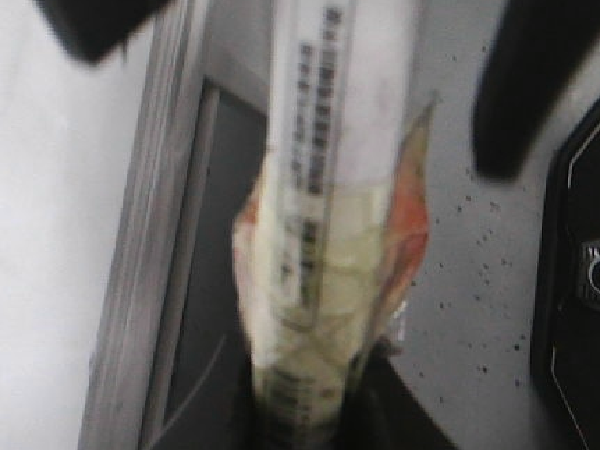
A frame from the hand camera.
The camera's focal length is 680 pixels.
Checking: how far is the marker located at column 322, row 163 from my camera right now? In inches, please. Estimated at 2.8 in.
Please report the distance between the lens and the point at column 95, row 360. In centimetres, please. It's 23.6 cm away.
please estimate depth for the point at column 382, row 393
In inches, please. Looks like 3.7 in.
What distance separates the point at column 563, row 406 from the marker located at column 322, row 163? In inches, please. Close to 36.0 in.
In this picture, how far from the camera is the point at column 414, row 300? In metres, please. Around 1.020 m.
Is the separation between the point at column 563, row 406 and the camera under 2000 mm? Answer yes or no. yes
